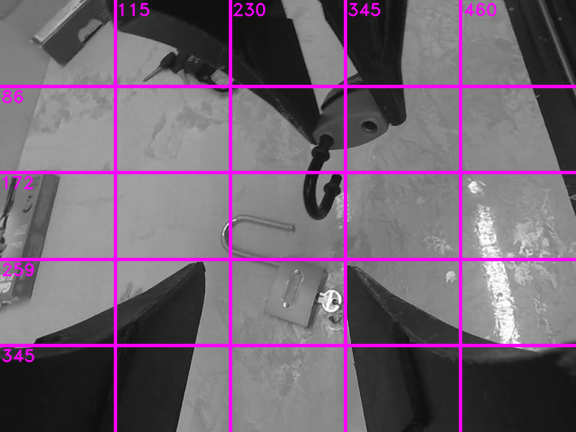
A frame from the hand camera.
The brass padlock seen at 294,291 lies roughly 0.187m from the fingertips.
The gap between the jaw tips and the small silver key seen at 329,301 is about 0.190m.
